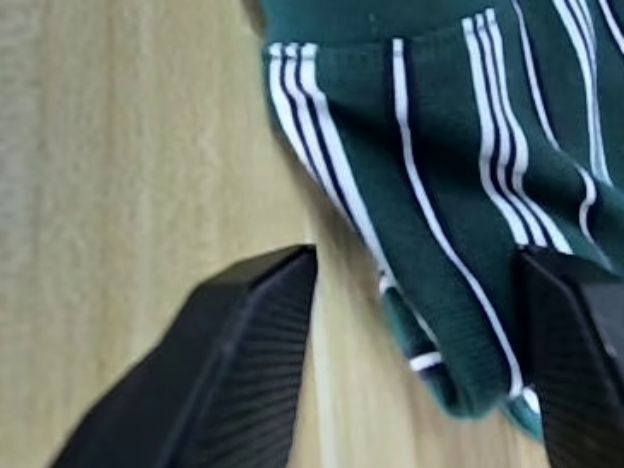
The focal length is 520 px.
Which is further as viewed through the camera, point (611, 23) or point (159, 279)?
point (611, 23)

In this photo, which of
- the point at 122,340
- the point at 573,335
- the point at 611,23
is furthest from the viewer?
the point at 611,23

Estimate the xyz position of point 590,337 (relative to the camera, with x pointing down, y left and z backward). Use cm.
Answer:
(1.3, -3.5, -6.2)

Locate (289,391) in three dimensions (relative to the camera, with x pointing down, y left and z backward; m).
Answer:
(0.028, 0.004, -0.093)

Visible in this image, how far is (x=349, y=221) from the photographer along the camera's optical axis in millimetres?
106

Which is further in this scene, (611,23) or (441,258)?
(611,23)

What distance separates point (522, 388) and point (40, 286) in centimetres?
9.0

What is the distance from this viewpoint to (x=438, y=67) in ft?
0.35

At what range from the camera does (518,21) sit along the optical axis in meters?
0.12

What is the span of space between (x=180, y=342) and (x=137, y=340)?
0.03m

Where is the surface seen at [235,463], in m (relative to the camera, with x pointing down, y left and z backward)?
(0.030, 0.010, -0.069)

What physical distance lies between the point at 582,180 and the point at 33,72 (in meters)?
0.11

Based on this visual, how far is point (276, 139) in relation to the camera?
112mm

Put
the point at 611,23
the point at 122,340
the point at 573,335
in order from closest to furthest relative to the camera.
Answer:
the point at 573,335 < the point at 122,340 < the point at 611,23

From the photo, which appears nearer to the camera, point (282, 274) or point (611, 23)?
point (282, 274)

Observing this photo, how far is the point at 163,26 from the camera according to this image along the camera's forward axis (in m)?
0.11

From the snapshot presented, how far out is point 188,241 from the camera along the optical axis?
104 millimetres

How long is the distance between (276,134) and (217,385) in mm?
58

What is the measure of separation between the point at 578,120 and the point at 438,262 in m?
0.06

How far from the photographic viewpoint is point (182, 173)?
106mm

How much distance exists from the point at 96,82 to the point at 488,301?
86 mm

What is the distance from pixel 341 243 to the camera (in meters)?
0.11

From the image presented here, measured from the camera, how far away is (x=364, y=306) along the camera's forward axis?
0.11m
